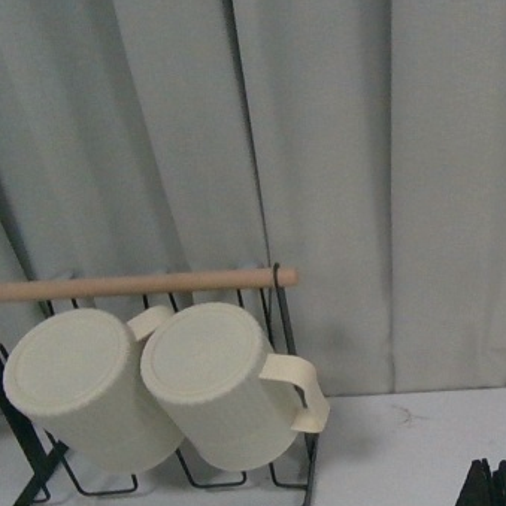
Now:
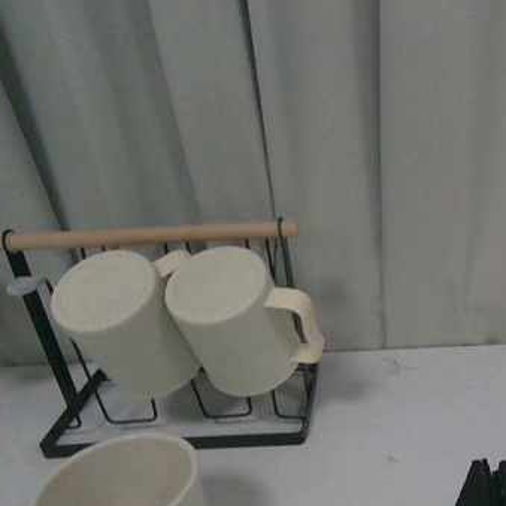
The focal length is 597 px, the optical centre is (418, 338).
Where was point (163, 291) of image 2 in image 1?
[138, 360]
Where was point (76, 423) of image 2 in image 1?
[44, 495]
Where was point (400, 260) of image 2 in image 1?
[413, 301]
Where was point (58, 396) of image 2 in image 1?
[24, 462]
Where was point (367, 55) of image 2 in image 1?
[377, 73]
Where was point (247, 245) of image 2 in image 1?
[238, 297]
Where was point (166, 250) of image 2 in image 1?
[145, 303]
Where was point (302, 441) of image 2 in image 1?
out of view
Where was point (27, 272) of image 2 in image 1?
out of view
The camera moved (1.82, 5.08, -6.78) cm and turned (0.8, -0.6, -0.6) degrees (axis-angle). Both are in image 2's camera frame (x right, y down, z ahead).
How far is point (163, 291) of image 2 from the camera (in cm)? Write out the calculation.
In image 1: (138, 360)
Lens distortion: small
With the camera's turn undone = (138, 360) rotated by (-0.8, 0.6, 0.6) degrees = (145, 365)
Shift in y = 365 - 291 = 74 px
Pixels from centre = 365 - 338 = 27 px
Depth = (focal length * move down - pixels from centre * move ahead) / shift = (597 * 5.08 - 27 * (-6.78)) / 74 = (3032.76 - (-183.06)) / 74 = 3215.82 / 74 = 43.5 cm
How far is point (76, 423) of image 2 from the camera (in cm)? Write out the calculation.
In image 1: (44, 495)
Lens distortion: small
With the camera's turn undone = (44, 495) rotated by (-0.8, 0.6, 0.6) degrees = (50, 499)
Shift in y = 499 - 423 = 76 px
Pixels from centre = 499 - 338 = 161 px
Depth = (focal length * move down - pixels from centre * move ahead) / shift = (597 * 5.08 - 161 * (-6.78)) / 76 = (3032.76 - (-1091.58)) / 76 = 4124.34 / 76 = 54.3 cm
